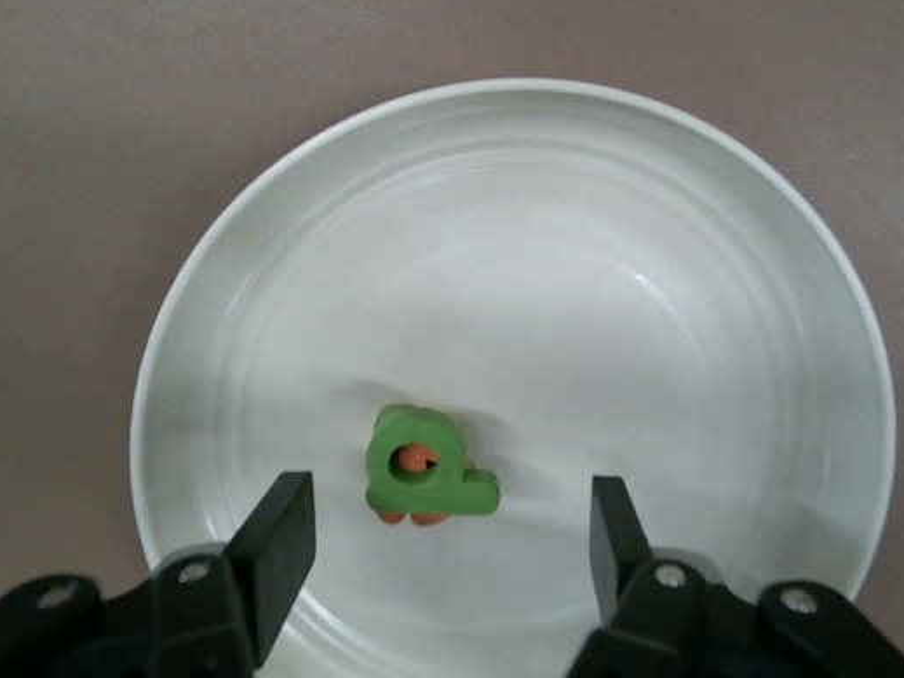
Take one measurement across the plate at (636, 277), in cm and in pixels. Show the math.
Actual span ≈ 19.1 cm
Edges: (138, 379), (890, 379)
Apparent span = 890 - 138 = 752 px
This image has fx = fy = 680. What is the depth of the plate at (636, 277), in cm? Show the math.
Distance from the camera = focal length · actual span / apparent span = 680 · 19.1 / 752 = 17.3 cm
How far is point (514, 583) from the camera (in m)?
0.202
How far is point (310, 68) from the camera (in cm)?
18.4
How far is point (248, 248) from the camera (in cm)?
17.2
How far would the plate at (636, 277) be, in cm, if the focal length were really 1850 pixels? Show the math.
Distance from the camera = focal length · actual span / apparent span = 1850 · 19.1 / 752 = 47.0 cm
